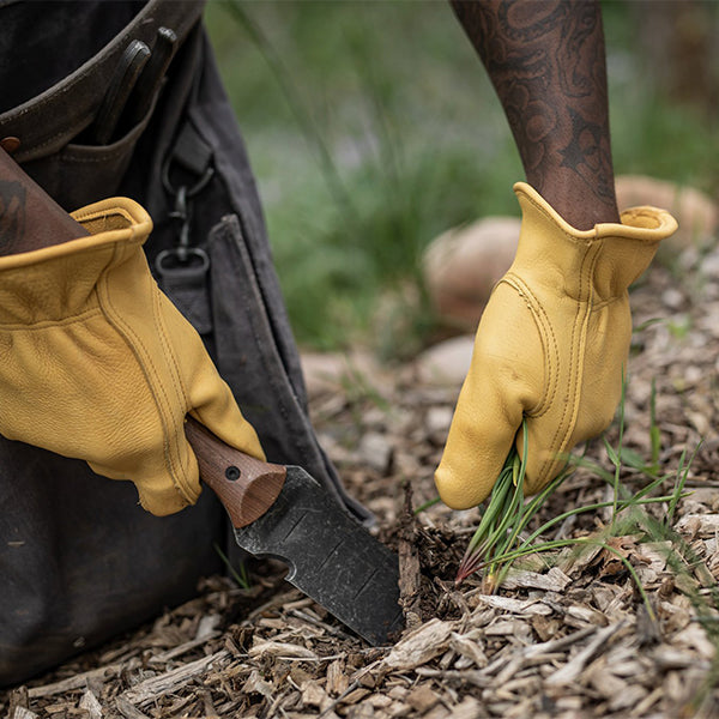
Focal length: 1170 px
What's the 3D distance the garden knife at pixel x=303, y=536 to the yellow leather work glove at pixel x=548, y=348 in centimeters?
Roughly 19.6 cm in a straight line.
What's the 3D distance pixel x=199, y=463 to the wood chip at pixel x=171, y=680 in centimeters?
Roughly 14.2 cm in a straight line.
What's the 3D distance the glove cuff at pixel x=586, y=248 to pixel x=603, y=580 in centimeters?
Roughly 20.1 cm in a straight line.
What's the 3D distance pixel x=159, y=11 to pixel x=212, y=403 in centimeters?
Roughly 25.7 cm in a straight line.
Depth to the glove cuff at pixel x=586, y=248, please. In centimeters, please.
Looks like 69.2 cm.
